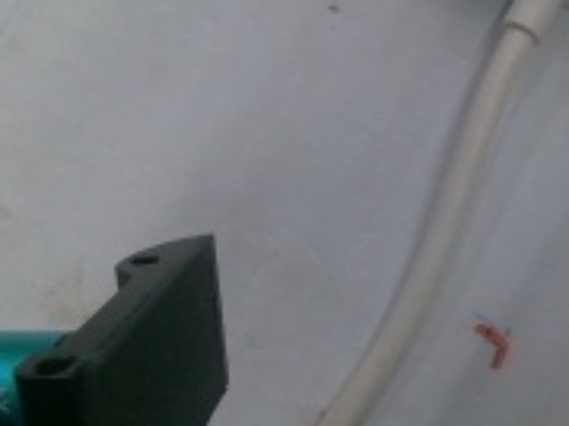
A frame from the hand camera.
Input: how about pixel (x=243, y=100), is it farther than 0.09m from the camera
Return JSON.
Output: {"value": true}
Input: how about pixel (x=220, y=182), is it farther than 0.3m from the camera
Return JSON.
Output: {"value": false}
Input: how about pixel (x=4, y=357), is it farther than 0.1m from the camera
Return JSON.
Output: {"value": false}
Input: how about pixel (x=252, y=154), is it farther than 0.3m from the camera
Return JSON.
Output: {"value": false}
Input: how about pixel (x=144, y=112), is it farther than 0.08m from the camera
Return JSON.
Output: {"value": true}
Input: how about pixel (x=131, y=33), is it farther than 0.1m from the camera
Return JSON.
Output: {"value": true}
